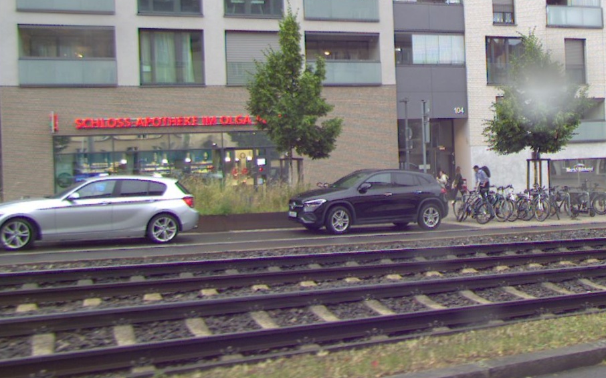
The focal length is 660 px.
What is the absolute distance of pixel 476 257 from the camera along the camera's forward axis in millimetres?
10167

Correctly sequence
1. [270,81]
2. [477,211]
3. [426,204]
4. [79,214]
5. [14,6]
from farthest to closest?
[14,6], [270,81], [477,211], [426,204], [79,214]

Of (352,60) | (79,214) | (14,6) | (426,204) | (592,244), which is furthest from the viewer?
(352,60)

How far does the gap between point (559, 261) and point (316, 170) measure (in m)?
20.5

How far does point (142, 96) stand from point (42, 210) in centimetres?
1484

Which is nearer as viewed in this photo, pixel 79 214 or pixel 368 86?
pixel 79 214

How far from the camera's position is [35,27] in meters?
29.5

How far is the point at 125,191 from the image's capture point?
1493 cm

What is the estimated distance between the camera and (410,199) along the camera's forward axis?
1798 centimetres

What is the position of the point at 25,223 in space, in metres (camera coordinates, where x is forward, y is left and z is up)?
(14.28, 5.35, -0.62)

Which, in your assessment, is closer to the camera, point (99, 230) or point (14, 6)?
point (99, 230)

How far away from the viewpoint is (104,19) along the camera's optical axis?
1109 inches

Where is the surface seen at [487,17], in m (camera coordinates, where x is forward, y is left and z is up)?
(30.86, -8.99, 8.06)

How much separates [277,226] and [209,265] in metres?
7.83

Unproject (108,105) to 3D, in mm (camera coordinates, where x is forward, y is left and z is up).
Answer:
(28342, 7694, 3270)

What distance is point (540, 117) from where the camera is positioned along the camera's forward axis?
2271 cm

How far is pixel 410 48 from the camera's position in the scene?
30.6 metres

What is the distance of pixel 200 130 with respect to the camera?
29.0 m

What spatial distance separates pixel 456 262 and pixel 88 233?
8.11 meters

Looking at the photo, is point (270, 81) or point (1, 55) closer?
point (270, 81)

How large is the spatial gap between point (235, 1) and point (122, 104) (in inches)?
250

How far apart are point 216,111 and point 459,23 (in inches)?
475

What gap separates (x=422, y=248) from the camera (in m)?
11.6
